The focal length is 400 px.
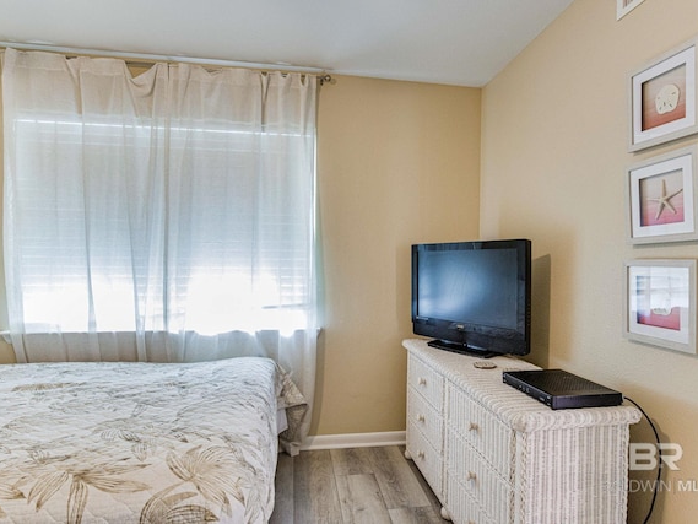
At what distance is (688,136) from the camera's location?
131cm

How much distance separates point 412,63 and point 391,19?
495mm

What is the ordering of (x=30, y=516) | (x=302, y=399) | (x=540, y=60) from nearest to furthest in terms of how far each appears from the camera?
(x=30, y=516) < (x=540, y=60) < (x=302, y=399)

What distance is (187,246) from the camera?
2.57m

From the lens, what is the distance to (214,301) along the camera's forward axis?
8.56ft

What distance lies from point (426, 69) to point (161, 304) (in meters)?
2.29

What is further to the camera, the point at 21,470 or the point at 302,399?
the point at 302,399

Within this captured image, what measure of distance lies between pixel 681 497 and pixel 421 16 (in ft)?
7.61

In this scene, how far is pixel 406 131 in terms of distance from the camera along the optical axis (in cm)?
283

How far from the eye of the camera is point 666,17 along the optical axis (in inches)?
55.3

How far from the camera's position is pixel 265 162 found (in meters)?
2.63

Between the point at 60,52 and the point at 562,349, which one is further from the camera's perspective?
the point at 60,52

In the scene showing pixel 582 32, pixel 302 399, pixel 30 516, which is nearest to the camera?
pixel 30 516

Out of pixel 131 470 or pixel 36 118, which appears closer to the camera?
pixel 131 470

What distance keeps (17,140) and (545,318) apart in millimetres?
3194

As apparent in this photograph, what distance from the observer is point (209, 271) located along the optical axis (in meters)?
2.60

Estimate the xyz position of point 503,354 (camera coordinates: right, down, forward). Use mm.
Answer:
(827, 492, 2129)

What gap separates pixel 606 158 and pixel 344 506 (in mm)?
2109

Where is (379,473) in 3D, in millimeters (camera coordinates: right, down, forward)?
(189, 1297, 2468)

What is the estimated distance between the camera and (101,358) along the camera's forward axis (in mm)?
2549

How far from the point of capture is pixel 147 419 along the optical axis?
1555mm

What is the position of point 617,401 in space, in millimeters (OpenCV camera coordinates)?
(953, 496, 1401)

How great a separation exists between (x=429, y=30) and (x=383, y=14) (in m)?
0.30
